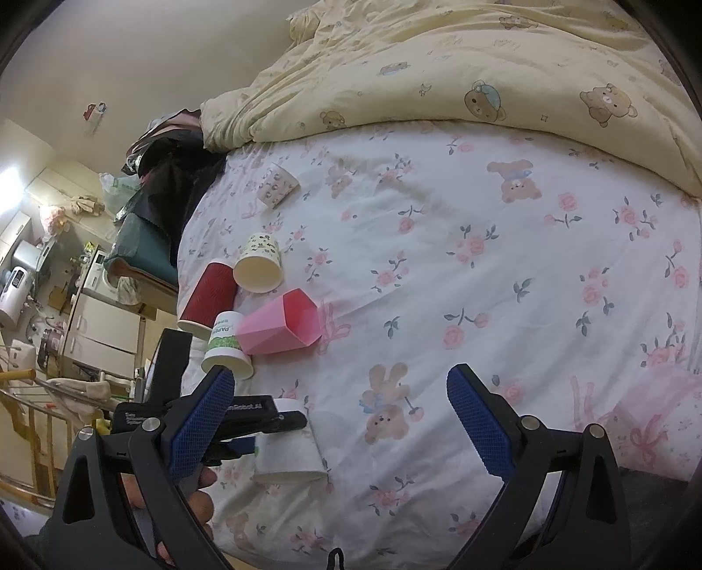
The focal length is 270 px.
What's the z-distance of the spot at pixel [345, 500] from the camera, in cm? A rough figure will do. ~20 centimeters.
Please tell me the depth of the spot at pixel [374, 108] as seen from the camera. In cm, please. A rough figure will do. ~35 centimeters.
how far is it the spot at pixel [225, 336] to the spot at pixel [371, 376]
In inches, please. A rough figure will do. ~8 inches.
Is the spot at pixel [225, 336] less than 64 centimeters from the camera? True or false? True.
